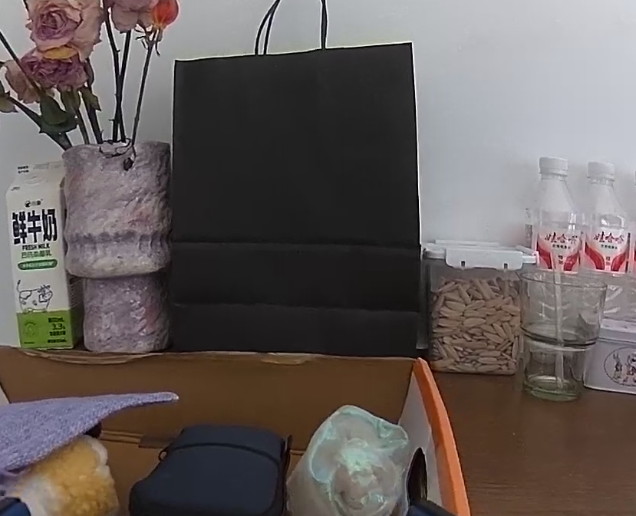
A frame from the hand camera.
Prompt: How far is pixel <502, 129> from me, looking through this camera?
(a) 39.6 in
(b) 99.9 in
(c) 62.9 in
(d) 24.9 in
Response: d

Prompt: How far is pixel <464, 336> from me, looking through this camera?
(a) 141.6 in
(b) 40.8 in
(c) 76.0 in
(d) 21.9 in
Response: d

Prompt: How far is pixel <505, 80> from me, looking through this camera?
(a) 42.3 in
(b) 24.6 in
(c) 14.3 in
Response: b

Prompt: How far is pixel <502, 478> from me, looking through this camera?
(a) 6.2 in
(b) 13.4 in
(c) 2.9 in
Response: b

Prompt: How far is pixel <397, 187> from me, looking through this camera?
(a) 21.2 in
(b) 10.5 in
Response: a

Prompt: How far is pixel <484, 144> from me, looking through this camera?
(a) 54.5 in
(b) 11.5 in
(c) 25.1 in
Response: c

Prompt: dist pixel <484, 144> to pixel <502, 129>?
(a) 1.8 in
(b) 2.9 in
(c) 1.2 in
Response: c

